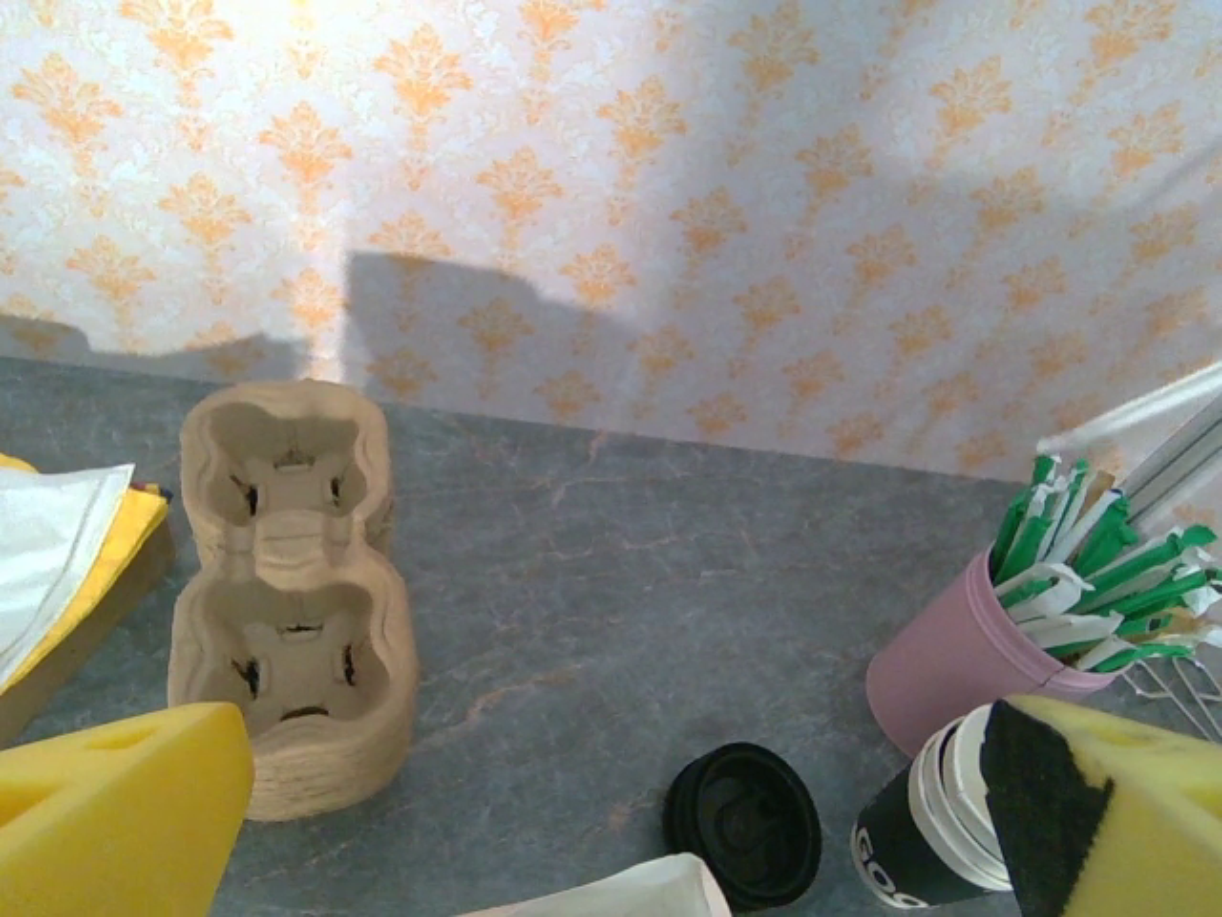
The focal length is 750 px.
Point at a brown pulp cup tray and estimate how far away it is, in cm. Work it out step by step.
Pixel: (287, 593)
Opposite edges: (263, 382), (306, 816)
Apparent size = √((306 − 263)² + (816 − 382)²) = 436 px
True size ≈ 23.6 cm
Distance = focal length × true size ÷ apparent size = 750 × 23.6 ÷ 436 = 40.6 cm
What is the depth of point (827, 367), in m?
0.669
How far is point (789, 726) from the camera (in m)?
0.542
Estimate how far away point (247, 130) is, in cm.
48.7
